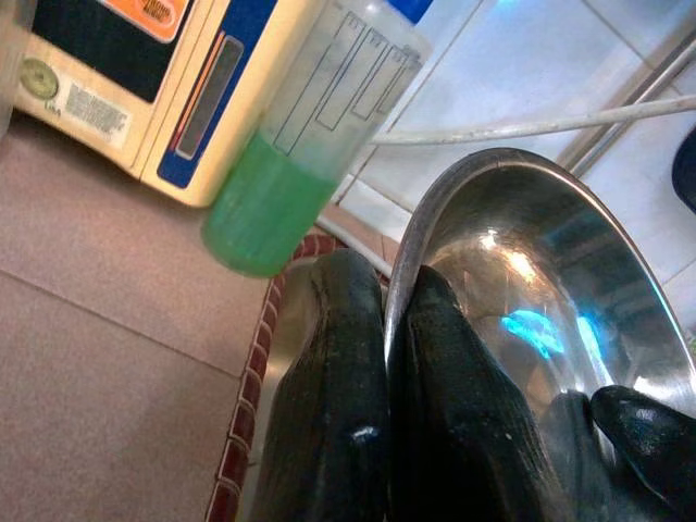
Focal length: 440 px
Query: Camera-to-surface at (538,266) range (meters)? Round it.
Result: About 0.18 m.
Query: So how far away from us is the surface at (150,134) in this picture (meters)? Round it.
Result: About 0.24 m.
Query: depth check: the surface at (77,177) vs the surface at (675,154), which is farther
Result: The surface at (675,154).
